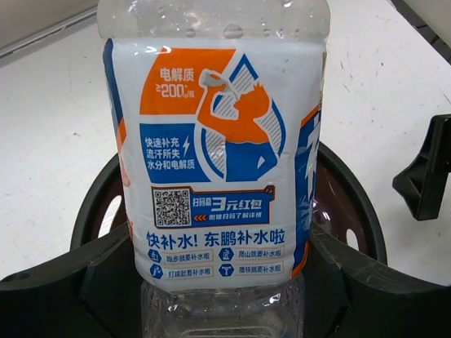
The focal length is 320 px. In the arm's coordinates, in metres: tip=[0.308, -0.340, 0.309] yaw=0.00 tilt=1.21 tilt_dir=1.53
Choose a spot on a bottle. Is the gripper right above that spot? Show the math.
Bottle: at (217, 174)
Where the gripper would land: (223, 221)
Error right in the picture ≈ -0.004 m
Error up in the picture ≈ -0.001 m
Picture right, in the arm's axes = (cos(yaw), sin(yaw)) = (cos(0.00), sin(0.00)) = (1.000, 0.000)
Picture up, in the arm's axes = (-sin(yaw), cos(yaw)) = (0.000, 1.000)
Move = error right · picture right + error up · picture up = -0.004 · (1.000, 0.000) + (-0.001) · (0.000, 1.000) = (-0.004, -0.001) m
Target = tip + move = (0.308, -0.340) + (-0.004, -0.001) = (0.304, -0.341) m
Distance to move = √((-0.004)² + (-0.001)²) = 0.004 m
Lined up (within 0.02 m)? 0.004 < 0.02, so yes
